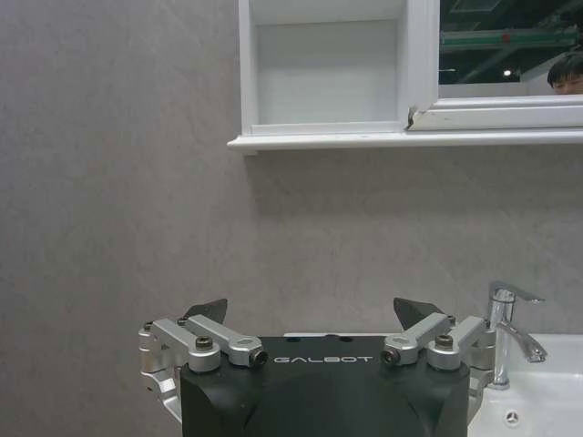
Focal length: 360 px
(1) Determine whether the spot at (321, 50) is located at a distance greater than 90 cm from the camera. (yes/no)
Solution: No.
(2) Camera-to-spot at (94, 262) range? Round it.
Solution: Approx. 75 cm.
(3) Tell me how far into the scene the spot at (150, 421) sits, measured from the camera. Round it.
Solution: Approx. 79 cm.
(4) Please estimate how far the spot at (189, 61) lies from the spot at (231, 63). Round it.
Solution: Approx. 8 cm.
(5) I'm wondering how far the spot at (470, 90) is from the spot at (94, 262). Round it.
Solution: Approx. 81 cm.
